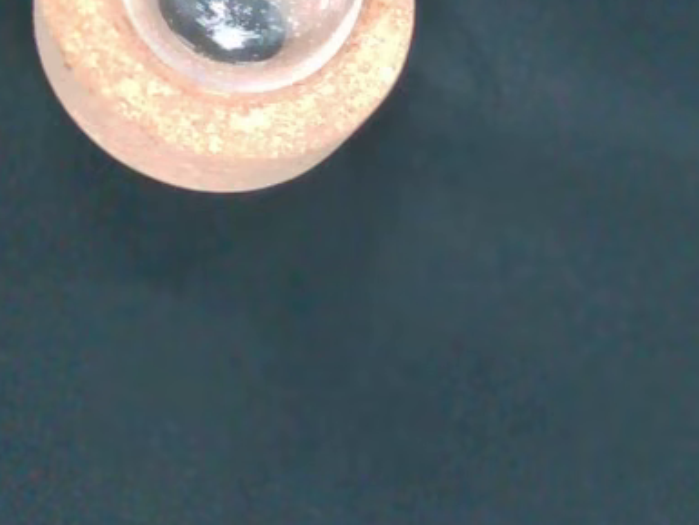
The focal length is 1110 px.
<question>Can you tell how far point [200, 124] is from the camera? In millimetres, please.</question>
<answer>The depth is 227 millimeters.</answer>
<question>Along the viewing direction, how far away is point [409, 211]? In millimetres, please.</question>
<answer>Approximately 266 millimeters.</answer>
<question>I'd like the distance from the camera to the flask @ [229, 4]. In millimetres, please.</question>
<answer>Roughly 222 millimeters.</answer>
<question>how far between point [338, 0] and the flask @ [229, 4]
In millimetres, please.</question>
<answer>Looks like 24 millimeters.</answer>
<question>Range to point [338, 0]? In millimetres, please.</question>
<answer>The camera is 232 millimeters from point [338, 0].</answer>
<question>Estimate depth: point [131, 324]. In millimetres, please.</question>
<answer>About 244 millimeters from the camera.</answer>
